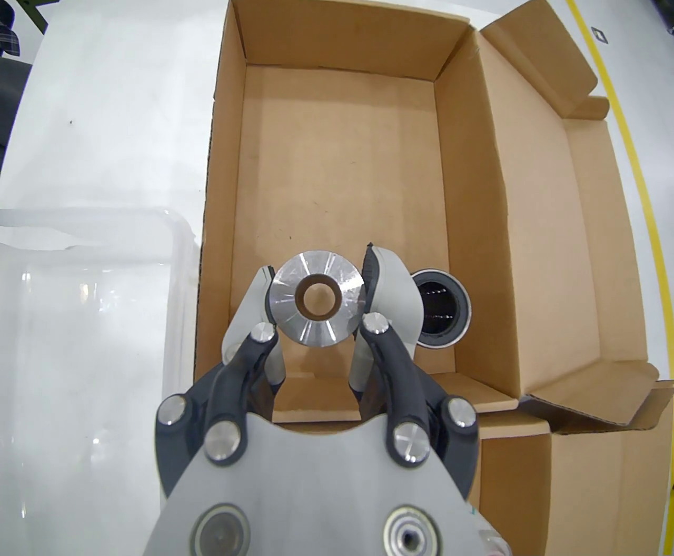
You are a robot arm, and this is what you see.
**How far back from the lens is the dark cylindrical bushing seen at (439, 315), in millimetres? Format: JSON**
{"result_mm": 165}

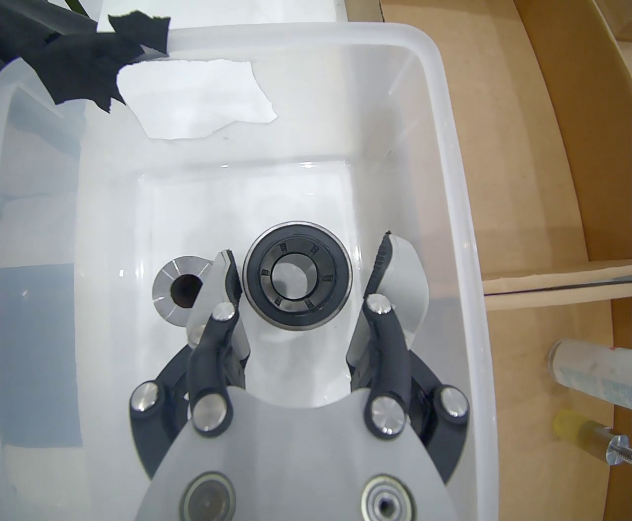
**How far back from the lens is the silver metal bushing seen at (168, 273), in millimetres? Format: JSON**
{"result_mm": 126}

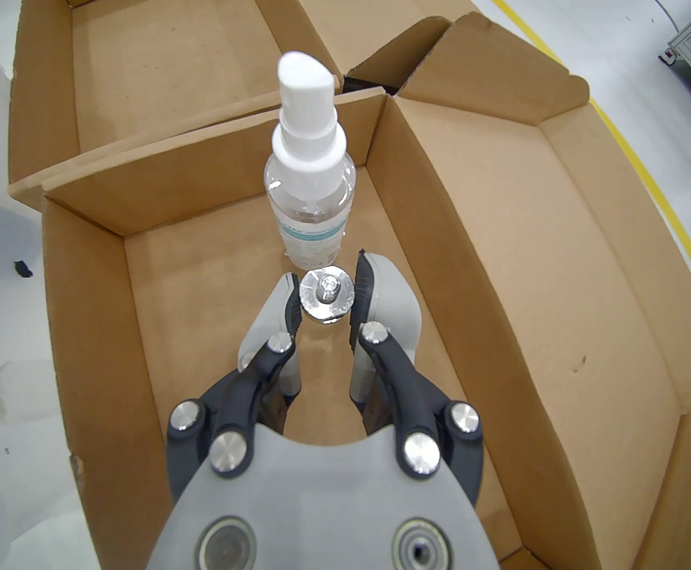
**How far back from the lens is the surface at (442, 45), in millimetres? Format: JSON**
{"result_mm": 138}

